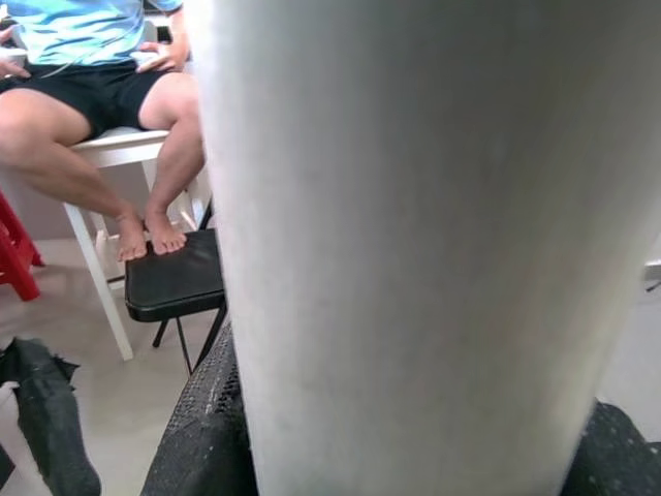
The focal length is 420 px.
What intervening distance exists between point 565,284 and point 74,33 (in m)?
1.29

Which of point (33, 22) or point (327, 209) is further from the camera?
point (33, 22)

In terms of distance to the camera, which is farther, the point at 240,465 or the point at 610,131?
the point at 240,465

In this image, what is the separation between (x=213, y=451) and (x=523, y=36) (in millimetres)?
63

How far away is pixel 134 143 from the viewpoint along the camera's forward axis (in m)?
1.00

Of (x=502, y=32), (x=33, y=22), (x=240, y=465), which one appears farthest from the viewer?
(x=33, y=22)

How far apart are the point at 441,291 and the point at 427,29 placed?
1.04 inches

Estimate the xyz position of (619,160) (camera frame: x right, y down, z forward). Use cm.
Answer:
(3.0, -0.9, 4.3)

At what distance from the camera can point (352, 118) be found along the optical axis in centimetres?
4.2

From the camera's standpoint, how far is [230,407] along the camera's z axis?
0.07 meters

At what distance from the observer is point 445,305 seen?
0.05 metres

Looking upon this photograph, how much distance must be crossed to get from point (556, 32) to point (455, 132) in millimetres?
12

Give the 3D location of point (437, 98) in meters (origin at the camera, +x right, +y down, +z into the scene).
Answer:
(0.010, -0.014, 0.040)

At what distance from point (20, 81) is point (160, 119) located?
322 millimetres

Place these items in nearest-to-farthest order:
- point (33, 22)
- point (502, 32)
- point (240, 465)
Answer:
1. point (502, 32)
2. point (240, 465)
3. point (33, 22)

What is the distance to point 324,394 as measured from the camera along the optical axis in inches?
2.15

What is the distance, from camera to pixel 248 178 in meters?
0.05

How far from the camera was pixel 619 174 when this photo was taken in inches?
1.73

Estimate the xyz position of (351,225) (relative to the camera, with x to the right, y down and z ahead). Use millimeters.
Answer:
(2, -2, 45)

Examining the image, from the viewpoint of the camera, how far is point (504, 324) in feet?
0.16

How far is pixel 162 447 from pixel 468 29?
0.07 m

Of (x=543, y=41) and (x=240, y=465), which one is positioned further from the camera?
(x=240, y=465)

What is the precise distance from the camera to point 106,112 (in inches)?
40.47
